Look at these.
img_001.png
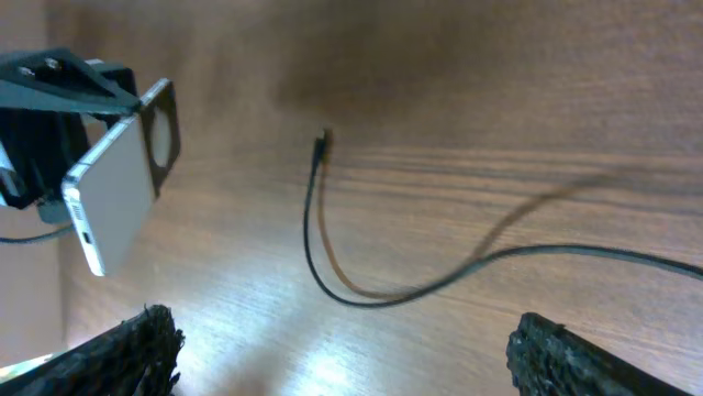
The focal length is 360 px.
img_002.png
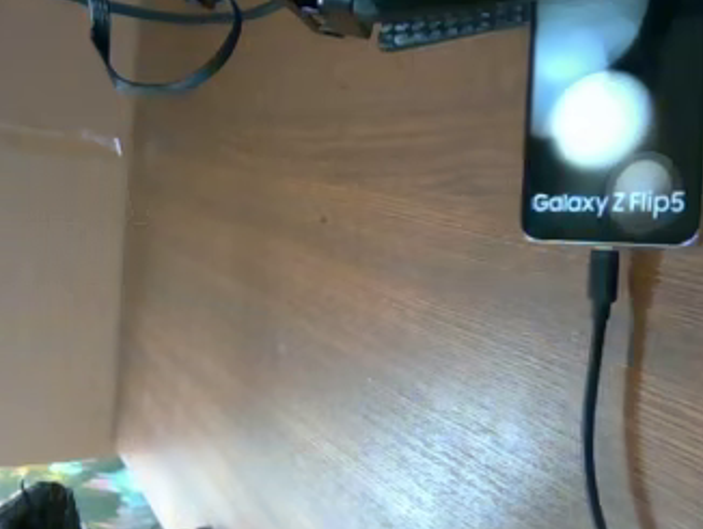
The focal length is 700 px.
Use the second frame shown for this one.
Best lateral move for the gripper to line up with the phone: right.
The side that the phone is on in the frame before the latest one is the left.
